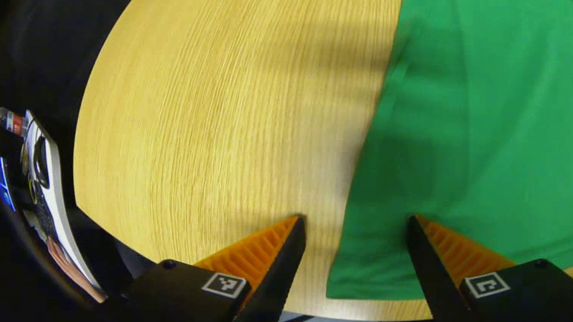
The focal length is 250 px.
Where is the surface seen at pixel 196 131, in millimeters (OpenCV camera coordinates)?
(-75, -24, 189)

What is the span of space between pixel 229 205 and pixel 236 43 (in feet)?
0.475

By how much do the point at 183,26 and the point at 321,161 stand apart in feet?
0.699

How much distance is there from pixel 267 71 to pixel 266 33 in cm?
4.0

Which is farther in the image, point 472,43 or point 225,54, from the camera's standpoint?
point 225,54

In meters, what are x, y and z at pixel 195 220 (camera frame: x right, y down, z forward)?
(-0.079, 0.057, 0.191)

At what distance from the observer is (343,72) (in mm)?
154

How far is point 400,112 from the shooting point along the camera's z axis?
5.62 inches

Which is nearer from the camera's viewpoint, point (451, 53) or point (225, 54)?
point (451, 53)

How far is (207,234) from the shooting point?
187 mm

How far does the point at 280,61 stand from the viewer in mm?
169

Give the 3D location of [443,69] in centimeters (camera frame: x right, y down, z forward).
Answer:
(10.7, -7.2, 13.2)

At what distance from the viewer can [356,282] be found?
0.152m

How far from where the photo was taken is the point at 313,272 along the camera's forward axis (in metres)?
0.162

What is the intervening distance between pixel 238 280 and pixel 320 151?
0.345ft

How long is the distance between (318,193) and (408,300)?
0.117m

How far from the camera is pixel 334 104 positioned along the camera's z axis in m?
0.156

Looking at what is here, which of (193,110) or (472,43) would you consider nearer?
(472,43)

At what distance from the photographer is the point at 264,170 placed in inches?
6.71

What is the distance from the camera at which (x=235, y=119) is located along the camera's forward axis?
178 millimetres

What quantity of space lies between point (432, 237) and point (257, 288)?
9.3 centimetres
